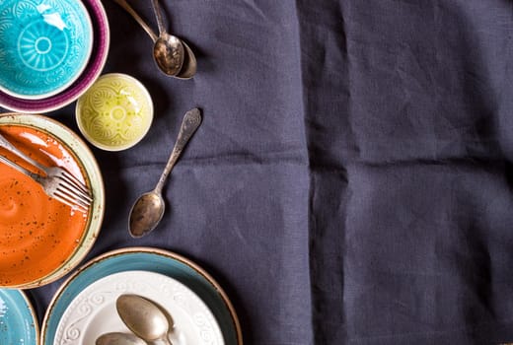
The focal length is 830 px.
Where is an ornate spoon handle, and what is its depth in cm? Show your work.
Location: (181, 143)
Edge pixels: (156, 191), (197, 108)
Apparent size = √((197 − 156)² + (191 − 108)²) = 93 px
Physical size ≈ 10.1 cm
Depth = focal length × physical size / apparent size = 830 × 10.1 / 93 = 90.1 cm
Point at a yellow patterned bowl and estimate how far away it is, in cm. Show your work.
Location: (114, 112)
Edge pixels: (90, 142), (139, 82)
Apparent size = √((139 − 90)² + (142 − 82)²) = 77 px
Physical size ≈ 8.5 cm
Depth = focal length × physical size / apparent size = 830 × 8.5 / 77 = 91.6 cm
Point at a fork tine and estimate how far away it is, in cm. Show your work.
Location: (75, 190)
Edge pixels: (56, 176), (92, 201)
Apparent size = √((92 − 56)² + (201 − 176)²) = 44 px
Physical size ≈ 4.6 cm
Depth = focal length × physical size / apparent size = 830 × 4.6 / 44 = 86.8 cm
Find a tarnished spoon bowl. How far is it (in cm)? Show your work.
Location: (169, 53)
Edge pixels: (164, 32), (173, 75)
Apparent size = √((173 − 164)² + (75 − 32)²) = 44 px
Physical size ≈ 4.8 cm
Depth = focal length × physical size / apparent size = 830 × 4.8 / 44 = 90.5 cm
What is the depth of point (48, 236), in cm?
90.4
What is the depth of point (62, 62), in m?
0.90
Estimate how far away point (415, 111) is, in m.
0.92
